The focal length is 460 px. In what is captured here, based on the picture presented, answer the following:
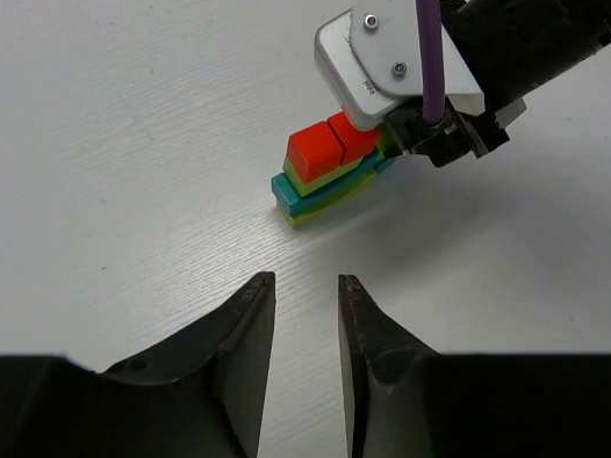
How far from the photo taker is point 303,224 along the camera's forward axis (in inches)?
14.14

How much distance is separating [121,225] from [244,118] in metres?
0.130

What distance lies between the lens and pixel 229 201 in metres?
0.361

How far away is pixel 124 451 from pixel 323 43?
0.503 ft

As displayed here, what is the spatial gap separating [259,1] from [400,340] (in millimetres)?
403

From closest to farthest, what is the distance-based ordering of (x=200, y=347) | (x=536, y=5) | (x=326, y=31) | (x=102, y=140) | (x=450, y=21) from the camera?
1. (x=200, y=347)
2. (x=326, y=31)
3. (x=536, y=5)
4. (x=450, y=21)
5. (x=102, y=140)

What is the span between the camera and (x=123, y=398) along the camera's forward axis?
4.5cm

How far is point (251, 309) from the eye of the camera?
0.109m

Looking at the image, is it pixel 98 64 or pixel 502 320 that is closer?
pixel 502 320

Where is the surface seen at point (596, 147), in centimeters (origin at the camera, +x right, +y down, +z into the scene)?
(25.8, -7.2, 39.3)

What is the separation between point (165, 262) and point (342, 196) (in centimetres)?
14.3

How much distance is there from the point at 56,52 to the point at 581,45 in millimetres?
389

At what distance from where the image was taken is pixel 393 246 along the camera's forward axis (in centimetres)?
35.8

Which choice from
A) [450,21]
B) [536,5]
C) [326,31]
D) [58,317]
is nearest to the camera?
[326,31]

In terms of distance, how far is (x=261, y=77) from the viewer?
0.394m

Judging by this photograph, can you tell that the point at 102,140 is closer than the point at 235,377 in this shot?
No

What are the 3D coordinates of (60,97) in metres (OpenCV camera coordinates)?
(-0.200, -0.107, 0.378)

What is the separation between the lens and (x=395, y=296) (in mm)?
347

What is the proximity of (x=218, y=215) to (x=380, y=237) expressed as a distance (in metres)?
0.128

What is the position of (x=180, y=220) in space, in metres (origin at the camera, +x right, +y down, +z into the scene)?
(-0.096, -0.006, 0.354)

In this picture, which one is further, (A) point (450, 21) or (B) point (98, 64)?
(B) point (98, 64)

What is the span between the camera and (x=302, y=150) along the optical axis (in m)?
0.272

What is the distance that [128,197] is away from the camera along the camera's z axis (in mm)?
357
